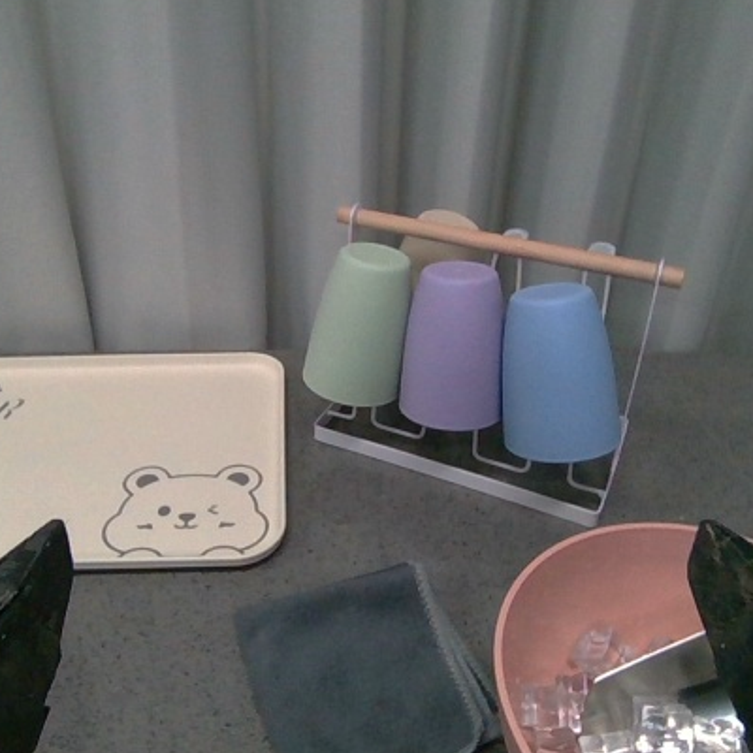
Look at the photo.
The grey cloth located at [358, 678] lies ahead of the gripper tips, along the gripper axis, by 8 in.
Looking through the wrist camera, the vertical separation between the gripper's forward line and the grey cloth located at [358, 678] is 11 in down.
